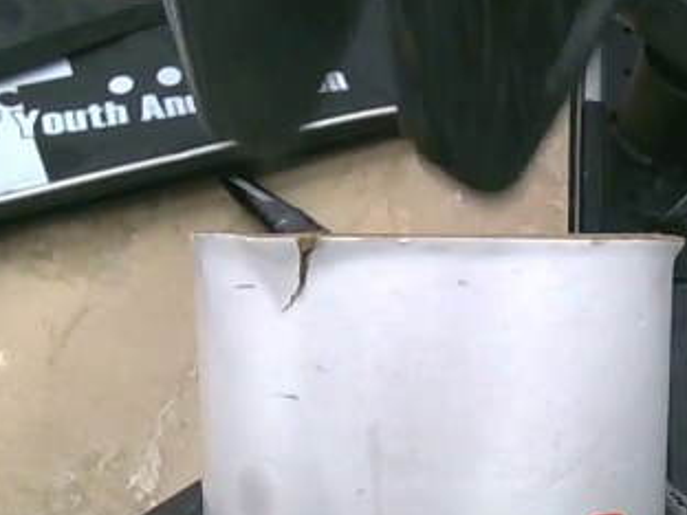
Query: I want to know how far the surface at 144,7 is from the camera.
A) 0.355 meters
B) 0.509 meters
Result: B) 0.509 meters
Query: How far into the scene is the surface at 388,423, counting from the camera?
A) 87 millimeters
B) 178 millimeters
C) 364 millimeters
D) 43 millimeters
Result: A) 87 millimeters
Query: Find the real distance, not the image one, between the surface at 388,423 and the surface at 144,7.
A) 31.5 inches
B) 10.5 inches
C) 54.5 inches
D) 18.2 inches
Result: D) 18.2 inches
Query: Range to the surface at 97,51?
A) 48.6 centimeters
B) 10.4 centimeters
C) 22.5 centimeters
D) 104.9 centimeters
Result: A) 48.6 centimeters
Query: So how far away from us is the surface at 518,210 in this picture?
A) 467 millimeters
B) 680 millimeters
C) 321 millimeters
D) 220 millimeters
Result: A) 467 millimeters
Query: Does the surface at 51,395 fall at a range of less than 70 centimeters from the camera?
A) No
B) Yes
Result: B) Yes
